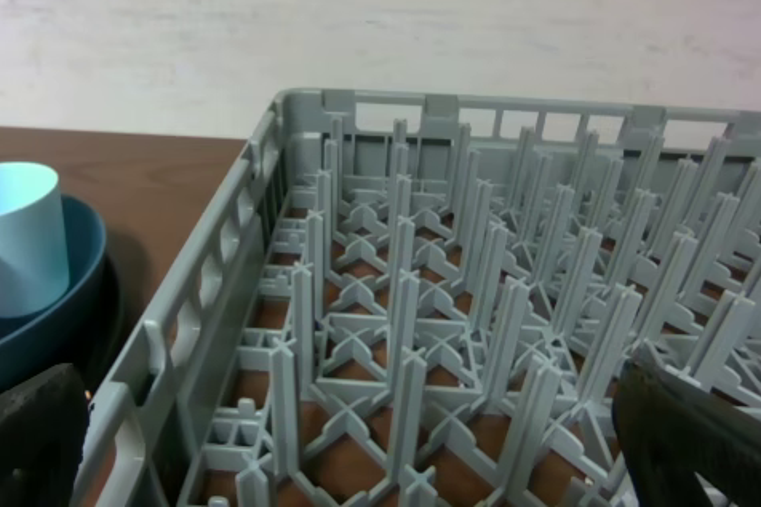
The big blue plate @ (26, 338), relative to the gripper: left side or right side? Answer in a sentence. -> I'd say left.
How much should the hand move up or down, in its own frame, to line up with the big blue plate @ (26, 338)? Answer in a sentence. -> Move the gripper 10.0 cm down.
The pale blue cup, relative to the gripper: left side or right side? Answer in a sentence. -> I'd say left.
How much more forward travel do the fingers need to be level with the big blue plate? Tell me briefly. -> 14.8 cm or so.
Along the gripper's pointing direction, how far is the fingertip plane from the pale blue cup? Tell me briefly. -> 20.9 cm more.
